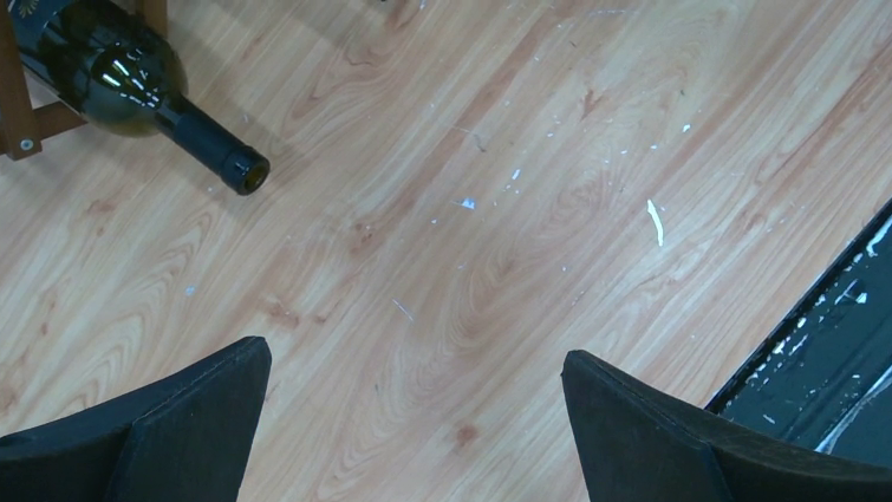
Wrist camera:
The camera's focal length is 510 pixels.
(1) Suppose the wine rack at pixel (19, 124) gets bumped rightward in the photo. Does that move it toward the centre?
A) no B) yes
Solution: B
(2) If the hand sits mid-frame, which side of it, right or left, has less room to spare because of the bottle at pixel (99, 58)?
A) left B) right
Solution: A
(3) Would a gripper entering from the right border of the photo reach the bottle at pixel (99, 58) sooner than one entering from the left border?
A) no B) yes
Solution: A
